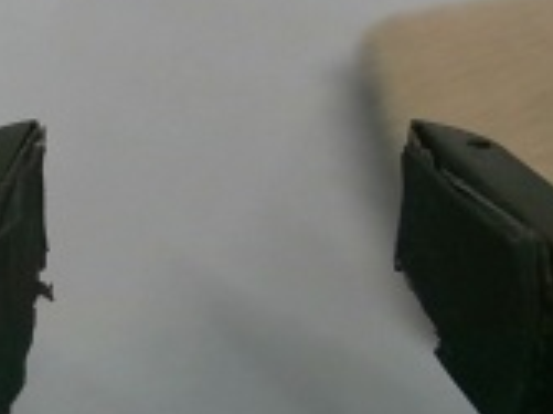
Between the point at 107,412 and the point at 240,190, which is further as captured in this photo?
the point at 240,190

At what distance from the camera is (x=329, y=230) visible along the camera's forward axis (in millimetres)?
162

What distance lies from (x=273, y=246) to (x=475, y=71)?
0.185 ft

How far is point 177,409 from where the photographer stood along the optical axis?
14.3cm

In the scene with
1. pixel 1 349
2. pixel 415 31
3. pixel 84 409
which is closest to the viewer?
pixel 1 349

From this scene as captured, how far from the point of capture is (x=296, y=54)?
18.1 centimetres

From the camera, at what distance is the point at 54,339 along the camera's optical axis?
0.145 meters

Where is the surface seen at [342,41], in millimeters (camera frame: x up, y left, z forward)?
(42, -16, 185)

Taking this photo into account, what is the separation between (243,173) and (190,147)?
1.4 centimetres

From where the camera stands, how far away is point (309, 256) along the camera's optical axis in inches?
6.25

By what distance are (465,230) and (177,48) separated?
0.367 feet

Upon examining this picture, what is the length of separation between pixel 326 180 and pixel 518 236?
0.091 m

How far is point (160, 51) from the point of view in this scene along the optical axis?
0.585ft

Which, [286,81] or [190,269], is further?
[286,81]

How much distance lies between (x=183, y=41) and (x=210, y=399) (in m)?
0.088

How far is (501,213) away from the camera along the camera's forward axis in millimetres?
82

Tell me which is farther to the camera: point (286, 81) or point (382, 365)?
point (286, 81)

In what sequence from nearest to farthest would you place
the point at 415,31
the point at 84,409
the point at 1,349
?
the point at 1,349, the point at 84,409, the point at 415,31

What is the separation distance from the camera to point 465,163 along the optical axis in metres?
0.091

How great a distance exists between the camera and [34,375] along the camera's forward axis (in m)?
0.142

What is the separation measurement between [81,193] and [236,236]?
0.119ft

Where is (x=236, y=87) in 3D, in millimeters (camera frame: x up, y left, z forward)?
(29, 10, 175)

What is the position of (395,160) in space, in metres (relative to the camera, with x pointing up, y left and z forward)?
(0.011, -0.027, 0.171)
